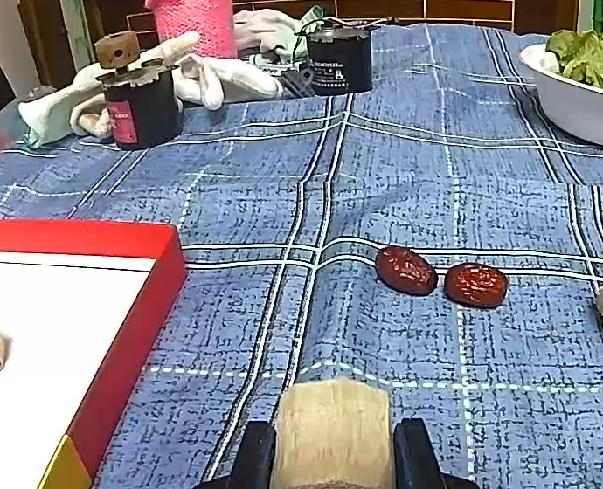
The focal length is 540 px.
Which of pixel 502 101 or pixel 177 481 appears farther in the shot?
pixel 502 101

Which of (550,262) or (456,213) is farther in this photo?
(456,213)

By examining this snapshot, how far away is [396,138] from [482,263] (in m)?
0.142

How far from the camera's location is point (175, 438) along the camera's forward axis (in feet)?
0.595

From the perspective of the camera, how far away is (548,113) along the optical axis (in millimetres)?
373

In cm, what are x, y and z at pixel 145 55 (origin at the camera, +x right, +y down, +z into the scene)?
(-13.5, -16.4, 43.2)

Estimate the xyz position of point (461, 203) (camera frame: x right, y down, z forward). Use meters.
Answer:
(0.087, -0.023, 0.284)

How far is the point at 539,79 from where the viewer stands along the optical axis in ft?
1.168

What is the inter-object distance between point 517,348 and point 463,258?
0.064m

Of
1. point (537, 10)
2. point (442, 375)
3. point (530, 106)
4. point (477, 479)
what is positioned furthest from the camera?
point (537, 10)

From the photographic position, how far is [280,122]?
1.304 feet

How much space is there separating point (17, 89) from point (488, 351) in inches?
71.81

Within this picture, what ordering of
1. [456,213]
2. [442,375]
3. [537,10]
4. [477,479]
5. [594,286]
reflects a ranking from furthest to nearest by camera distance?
[537,10], [456,213], [594,286], [442,375], [477,479]

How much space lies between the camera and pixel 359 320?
224 mm

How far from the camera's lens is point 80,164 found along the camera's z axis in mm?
386

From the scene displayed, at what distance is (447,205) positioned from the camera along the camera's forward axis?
284mm

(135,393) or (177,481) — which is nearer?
(177,481)

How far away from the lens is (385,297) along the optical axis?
236 millimetres

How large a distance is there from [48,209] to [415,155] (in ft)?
0.807

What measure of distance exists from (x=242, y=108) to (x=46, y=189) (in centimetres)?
16.4

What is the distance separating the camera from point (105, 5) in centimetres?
130.9

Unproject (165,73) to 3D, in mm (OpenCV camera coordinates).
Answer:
(-107, -135, 399)

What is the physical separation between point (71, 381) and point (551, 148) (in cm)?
33.3
